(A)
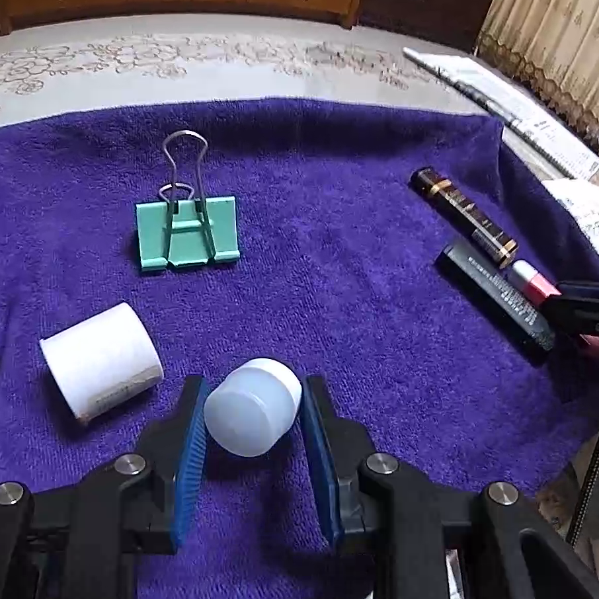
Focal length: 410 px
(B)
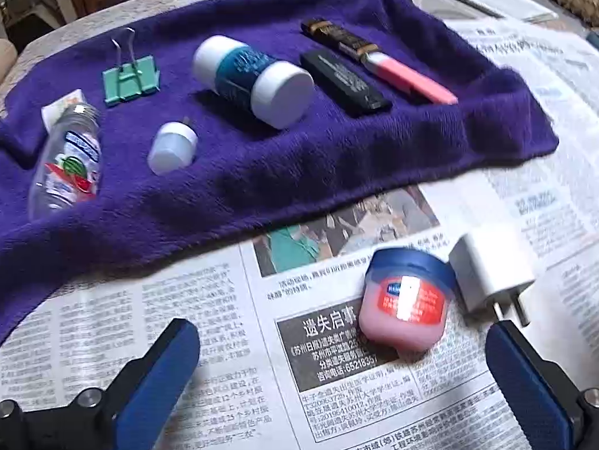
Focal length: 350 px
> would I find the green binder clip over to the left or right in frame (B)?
Left
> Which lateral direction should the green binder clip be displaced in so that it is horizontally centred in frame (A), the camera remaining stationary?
Right
